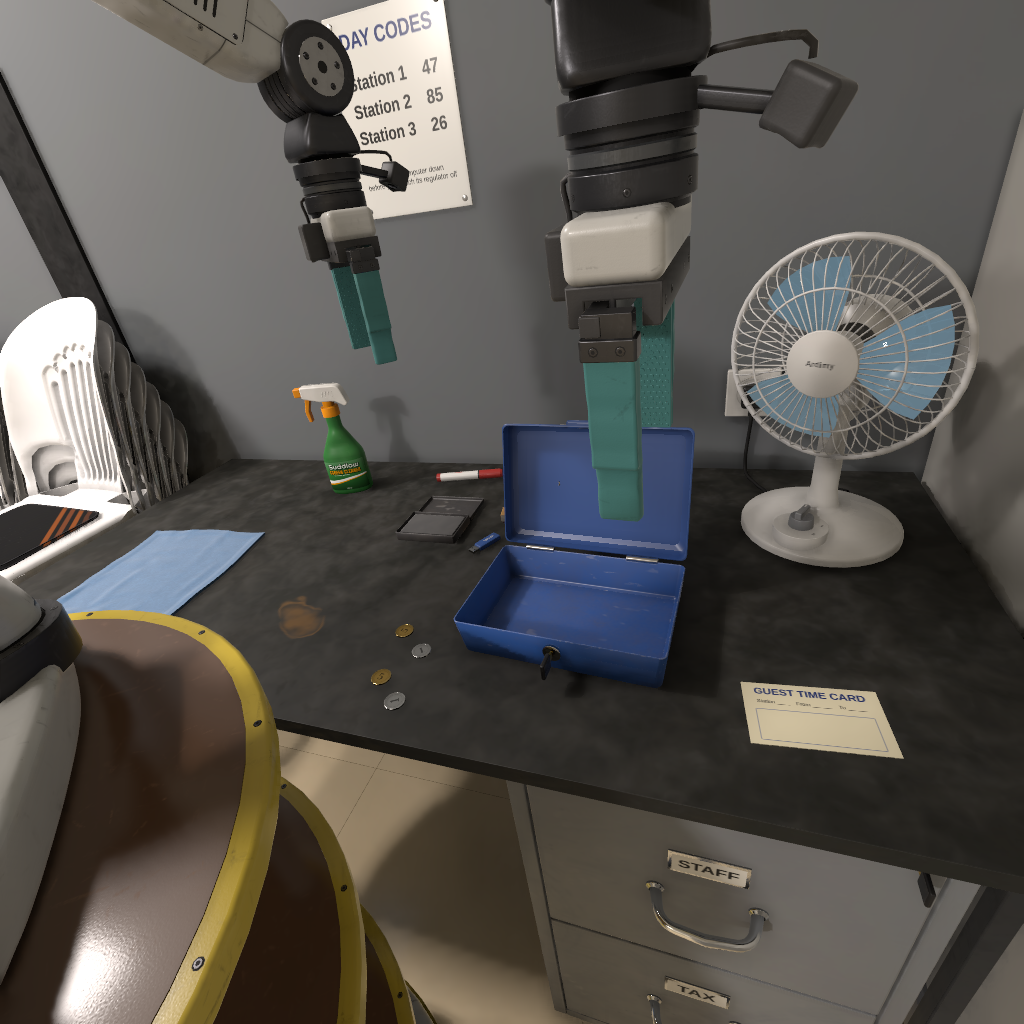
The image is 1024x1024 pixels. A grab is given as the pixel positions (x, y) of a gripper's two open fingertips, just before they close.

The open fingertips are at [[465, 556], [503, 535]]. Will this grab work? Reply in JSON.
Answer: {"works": true}

